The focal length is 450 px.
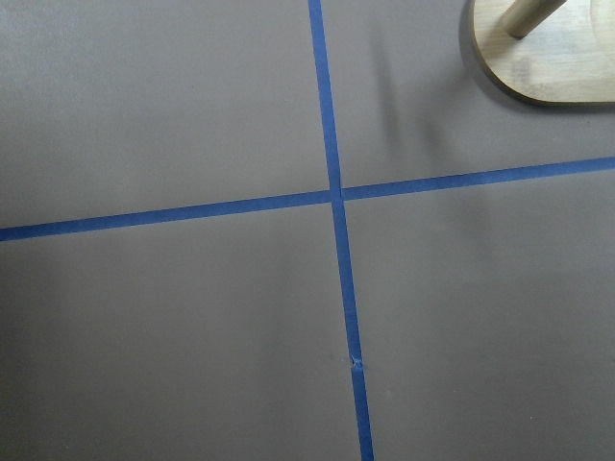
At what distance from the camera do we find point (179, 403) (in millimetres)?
354

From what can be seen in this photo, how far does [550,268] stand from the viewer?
35.6 centimetres

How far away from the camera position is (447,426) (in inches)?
14.02

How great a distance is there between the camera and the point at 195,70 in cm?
35.2

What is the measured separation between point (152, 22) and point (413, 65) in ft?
0.685

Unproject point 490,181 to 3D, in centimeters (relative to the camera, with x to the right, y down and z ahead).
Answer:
(14.5, -4.1, 35.5)

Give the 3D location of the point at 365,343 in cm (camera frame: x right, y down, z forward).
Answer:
(4.6, 8.8, 35.5)

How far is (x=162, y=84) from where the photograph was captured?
0.352m

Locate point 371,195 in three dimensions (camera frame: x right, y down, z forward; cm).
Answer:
(5.0, -3.0, 35.4)

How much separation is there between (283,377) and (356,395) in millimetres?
59

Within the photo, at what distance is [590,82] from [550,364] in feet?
0.736

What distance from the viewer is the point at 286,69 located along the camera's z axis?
0.353 metres

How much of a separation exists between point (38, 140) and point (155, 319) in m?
0.168

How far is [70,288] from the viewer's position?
353mm

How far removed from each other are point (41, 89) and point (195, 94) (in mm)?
122

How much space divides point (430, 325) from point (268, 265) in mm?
137

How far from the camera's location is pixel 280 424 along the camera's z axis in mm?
355

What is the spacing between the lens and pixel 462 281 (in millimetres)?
355
